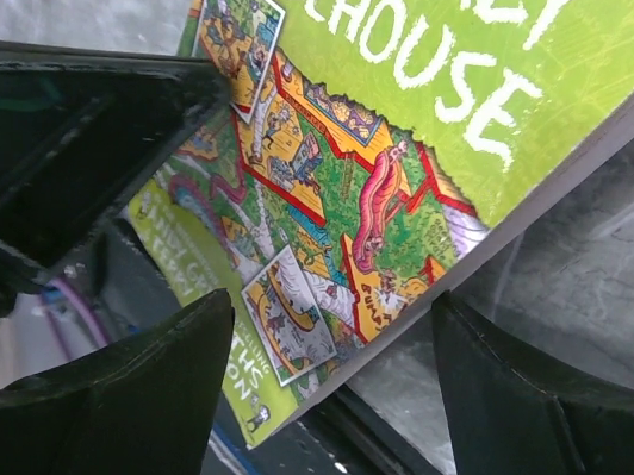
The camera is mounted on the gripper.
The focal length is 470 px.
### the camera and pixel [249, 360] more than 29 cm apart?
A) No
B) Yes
A

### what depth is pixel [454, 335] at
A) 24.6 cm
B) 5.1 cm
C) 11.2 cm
C

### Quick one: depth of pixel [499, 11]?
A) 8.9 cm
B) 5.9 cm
A

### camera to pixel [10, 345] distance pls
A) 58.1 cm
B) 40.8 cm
A

